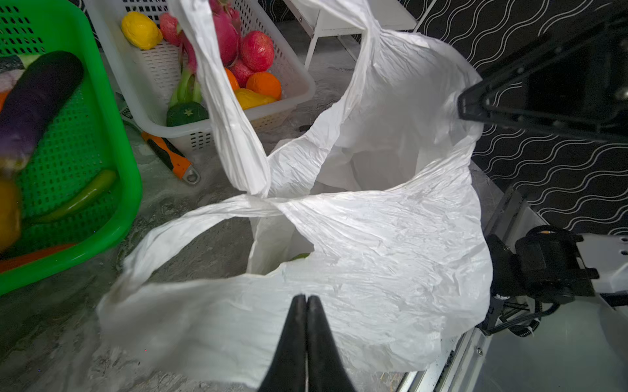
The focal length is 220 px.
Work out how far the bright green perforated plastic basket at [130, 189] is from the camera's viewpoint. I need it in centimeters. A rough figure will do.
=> Roughly 23 centimeters.
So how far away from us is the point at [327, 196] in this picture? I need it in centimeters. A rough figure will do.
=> Roughly 14 centimeters from the viewpoint.
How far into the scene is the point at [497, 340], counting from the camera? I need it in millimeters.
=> Estimated at 378 millimeters.
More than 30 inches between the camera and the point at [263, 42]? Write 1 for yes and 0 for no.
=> 0
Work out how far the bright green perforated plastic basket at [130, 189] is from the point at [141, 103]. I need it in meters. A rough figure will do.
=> Around 0.11 meters.
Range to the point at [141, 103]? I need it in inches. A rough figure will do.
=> About 10 inches from the camera.
